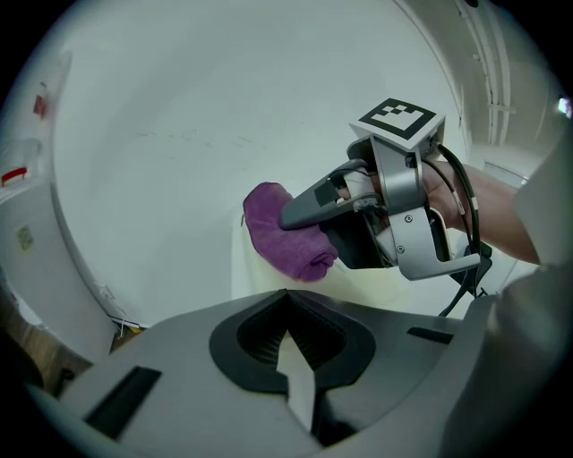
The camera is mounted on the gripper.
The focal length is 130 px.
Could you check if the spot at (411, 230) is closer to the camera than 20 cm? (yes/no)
yes

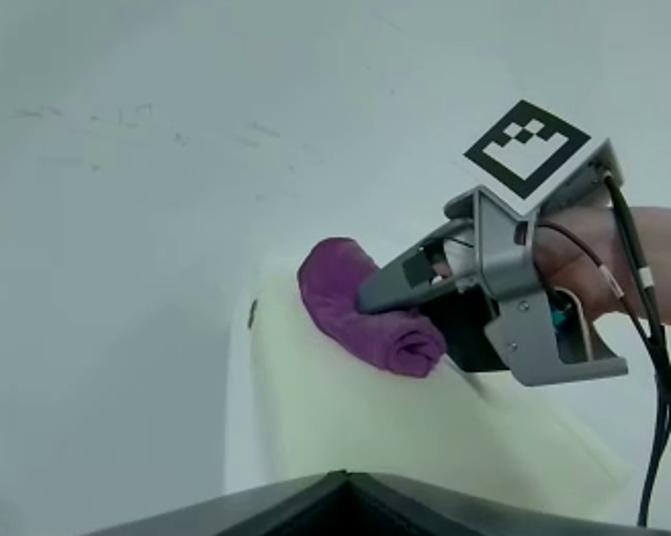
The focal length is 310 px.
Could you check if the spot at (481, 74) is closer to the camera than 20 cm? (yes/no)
no

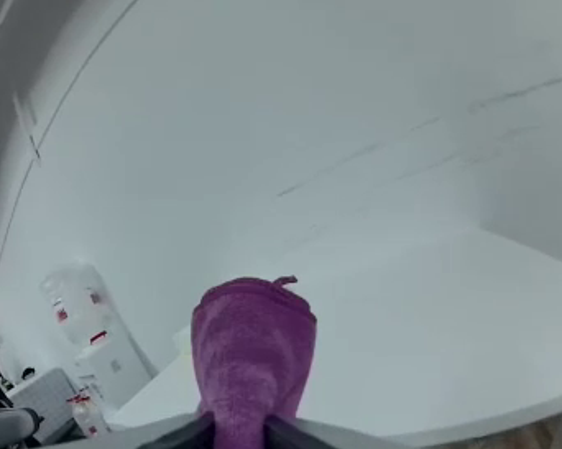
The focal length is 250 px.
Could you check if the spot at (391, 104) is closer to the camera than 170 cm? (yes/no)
yes

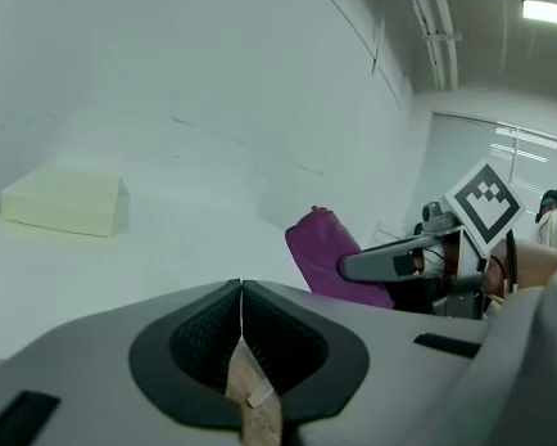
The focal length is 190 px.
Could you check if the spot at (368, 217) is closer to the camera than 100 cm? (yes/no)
no

